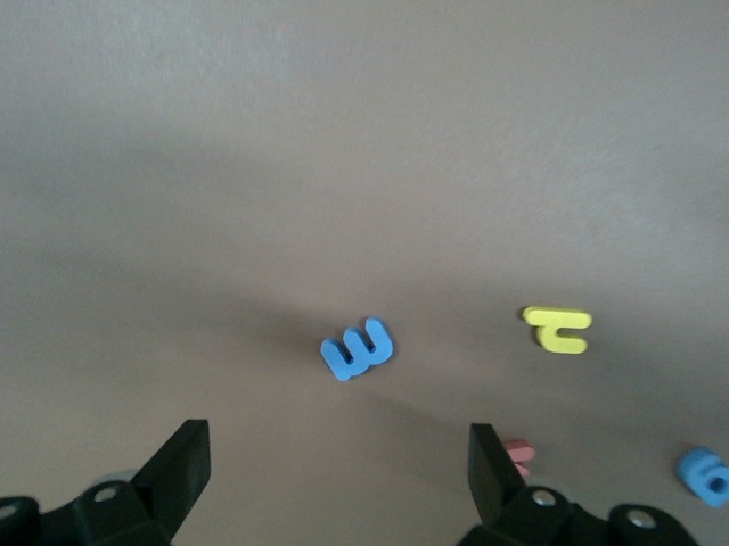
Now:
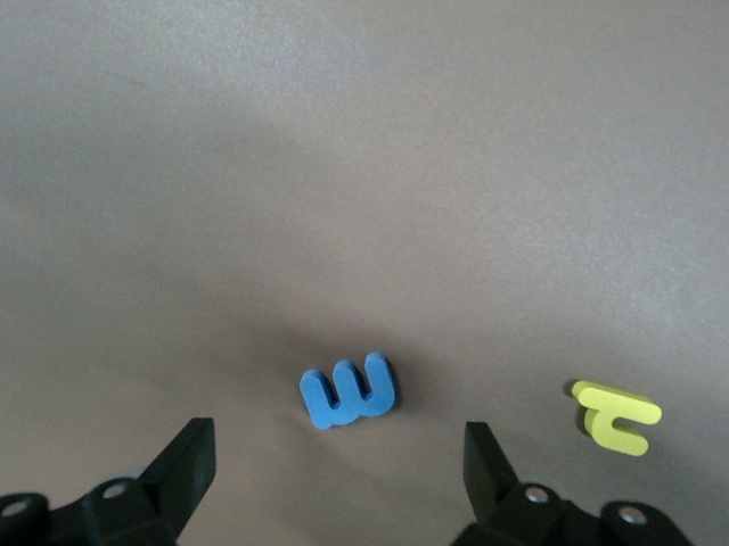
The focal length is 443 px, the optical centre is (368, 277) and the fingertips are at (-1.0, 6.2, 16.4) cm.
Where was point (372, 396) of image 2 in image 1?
[376, 349]
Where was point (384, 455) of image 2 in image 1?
[393, 391]
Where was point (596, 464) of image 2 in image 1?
[551, 366]
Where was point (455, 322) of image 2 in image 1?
[426, 282]
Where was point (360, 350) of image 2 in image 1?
[360, 317]
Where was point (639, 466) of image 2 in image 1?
[583, 361]
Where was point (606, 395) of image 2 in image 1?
[548, 313]
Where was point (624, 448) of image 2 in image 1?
[569, 350]
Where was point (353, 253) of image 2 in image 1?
[339, 245]
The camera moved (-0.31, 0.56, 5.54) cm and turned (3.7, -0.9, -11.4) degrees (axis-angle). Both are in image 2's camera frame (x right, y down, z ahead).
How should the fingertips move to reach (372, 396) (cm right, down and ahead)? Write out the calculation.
Same point in image 1: (376, 349)
Lens distortion: small
Corrected for the turn = (376, 349) rotated by (-3.7, 0.9, 11.4) degrees = (366, 379)
Shift in y = 379 - 396 = -17 px
Pixels from centre = 379 - 277 = 102 px
Depth = (focal length × move down - pixels from centre × move ahead) / shift = (443 × 0.56 - 102 × 5.54) / (-17) = (248.08 - 565.08) / (-17) = -317 / (-17) = 18.6 cm
Right of the camera = (x - centre x) × depth / focal length = (372 - 368) × 18.6 / 443 = 0.2 cm
Down from the camera = (y - centre y) × depth / focal length = (396 - 277) × 18.6 / 443 = 5.0 cm
Offset = (right, down, depth) - fingertips = (0.2, 5.0, 18.6) - (-1.0, 6.2, 16.4) = (1.2, -1.2, 2.2) cm
Would the fingertips close on that exact spot? no
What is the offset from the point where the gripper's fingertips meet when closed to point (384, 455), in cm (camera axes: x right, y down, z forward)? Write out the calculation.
Same point in image 1: (393, 391)
Lens distortion: small
Corrected for the turn = (393, 391) rotated by (-3.7, 0.9, 11.4) degrees = (374, 425)
Shift in y = 425 - 455 = -30 px
Pixels from centre = 425 - 277 = 148 px
Depth = (focal length × move down - pixels from centre × move ahead) / shift = (443 × 0.56 - 148 × 5.54) / (-30) = (248.08 - 819.92) / (-30) = -571.84 / (-30) = 19.1 cm
Right of the camera = (x - centre x) × depth / focal length = (384 - 368) × 19.1 / 443 = 0.7 cm
Down from the camera = (y - centre y) × depth / focal length = (455 - 277) × 19.1 / 443 = 7.7 cm
Offset = (right, down, depth) - fingertips = (0.7, 7.7, 19.1) - (-1.0, 6.2, 16.4) = (1.7, 1.5, 2.7) cm
Would the fingertips close on that exact spot? no
